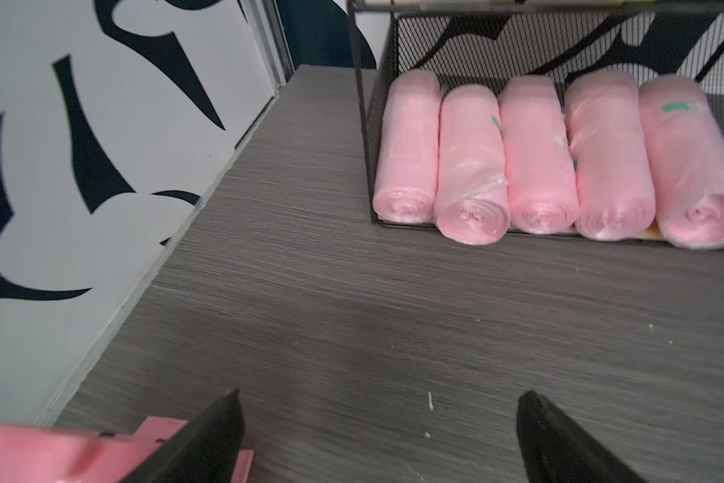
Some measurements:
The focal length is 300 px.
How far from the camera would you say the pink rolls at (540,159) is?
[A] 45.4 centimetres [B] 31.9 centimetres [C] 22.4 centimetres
C
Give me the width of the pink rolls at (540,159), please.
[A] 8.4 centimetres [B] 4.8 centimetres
B
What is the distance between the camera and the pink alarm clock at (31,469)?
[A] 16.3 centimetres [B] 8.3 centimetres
B
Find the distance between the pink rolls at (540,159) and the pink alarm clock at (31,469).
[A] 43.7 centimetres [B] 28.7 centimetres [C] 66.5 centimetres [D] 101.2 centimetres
B
